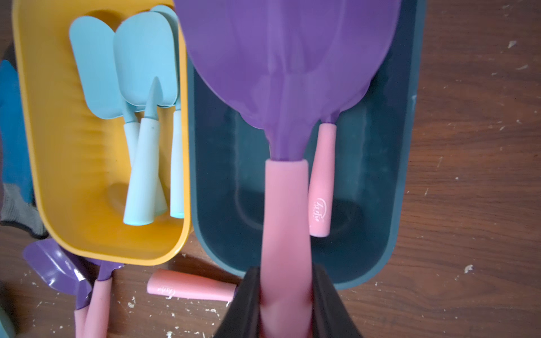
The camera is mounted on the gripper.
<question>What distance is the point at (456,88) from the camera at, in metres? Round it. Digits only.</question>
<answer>0.18</answer>
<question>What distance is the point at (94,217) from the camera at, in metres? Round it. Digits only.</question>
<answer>0.21</answer>
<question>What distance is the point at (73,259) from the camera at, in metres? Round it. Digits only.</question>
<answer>0.26</answer>
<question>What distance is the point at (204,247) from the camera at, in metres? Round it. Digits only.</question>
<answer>0.16</answer>
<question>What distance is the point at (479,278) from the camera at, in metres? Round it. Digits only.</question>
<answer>0.20</answer>
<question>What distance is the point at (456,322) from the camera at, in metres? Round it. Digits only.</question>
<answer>0.20</answer>
